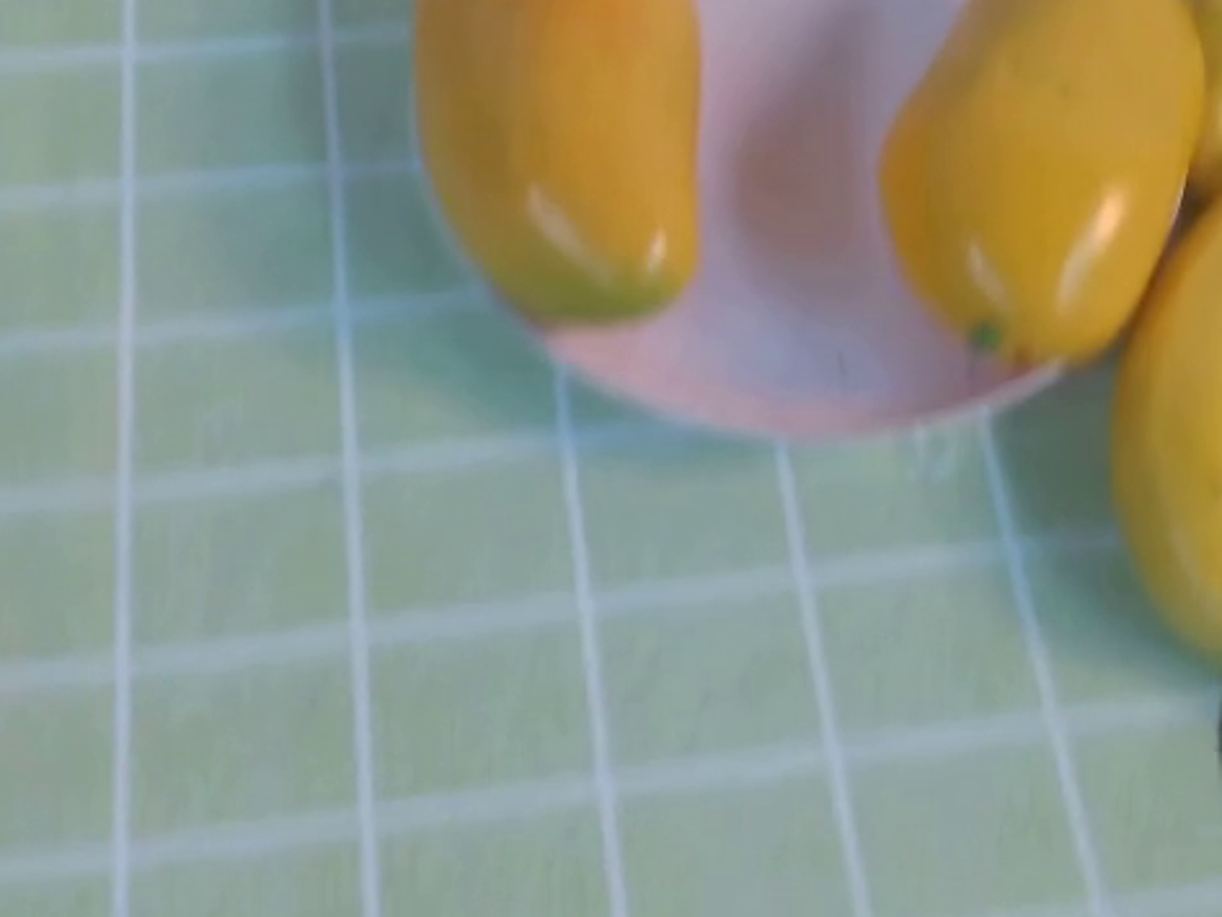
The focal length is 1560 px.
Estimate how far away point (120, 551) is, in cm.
34.0
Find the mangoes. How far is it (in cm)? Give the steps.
Position in the image: (556, 76)
Edge pixels: (417, 92), (698, 92)
Span in pixels = 698 - 417 = 281 px
Actual span ~ 6.1 cm
Distance from the camera = focal length * actual span / span in pixels = 1560 * 6.1 / 281 = 33.9 cm
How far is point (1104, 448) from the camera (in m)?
0.36
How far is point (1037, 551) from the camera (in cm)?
35.2
